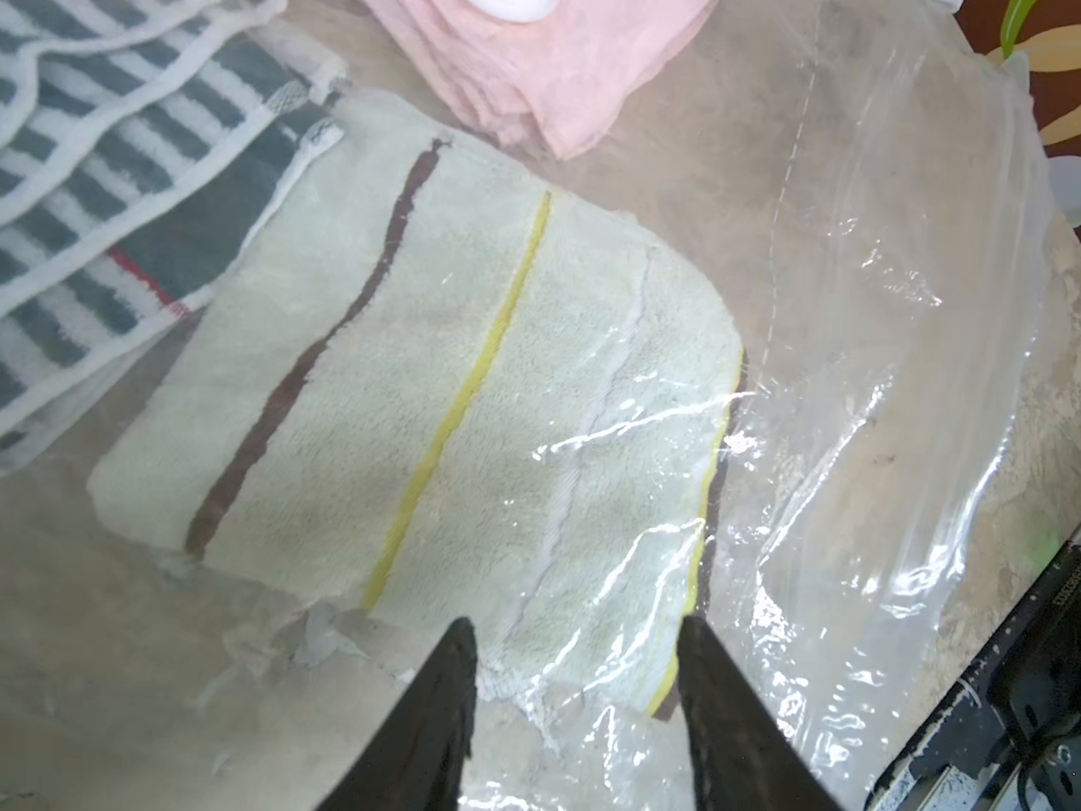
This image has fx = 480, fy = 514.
The cream towel seen at (481, 467) is approximately 7.6 inches in width.
The distance between the lens and the cream towel seen at (481, 467) is 6.5 inches.
